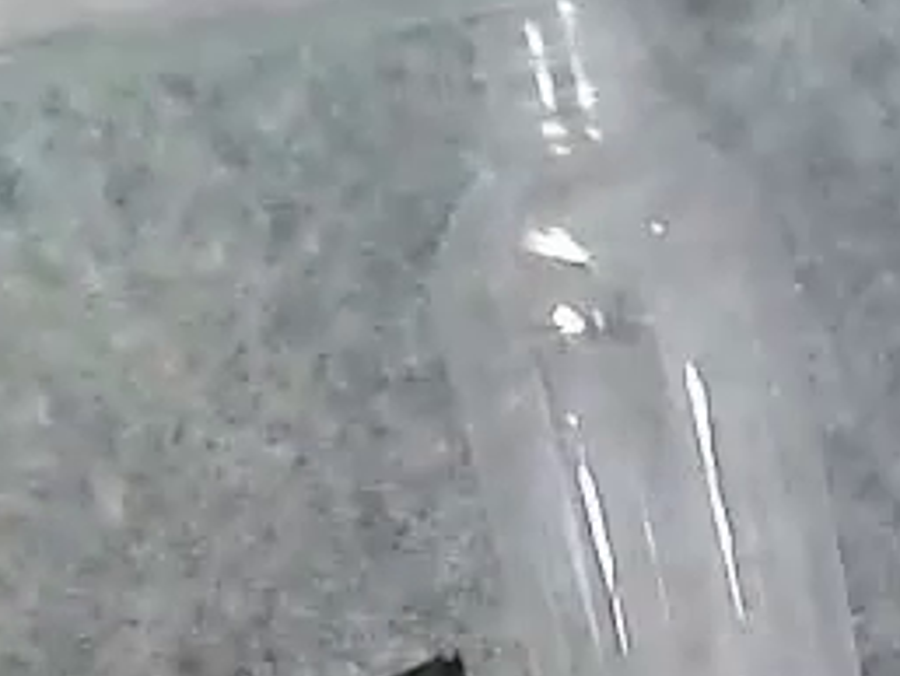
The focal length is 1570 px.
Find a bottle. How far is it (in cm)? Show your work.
Position in the image: (618, 323)
Endpoints: (489, 499), (811, 417)
Size in pixels = sqrt((811 - 489)^2 + (499 - 417)^2) = 332 px
Actual size ≈ 4.7 cm
Distance = focal length * actual size / size in pixels = 1570 * 4.7 / 332 = 22.2 cm
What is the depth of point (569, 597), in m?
0.231
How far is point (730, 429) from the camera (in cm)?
22.4
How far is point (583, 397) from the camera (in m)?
0.220
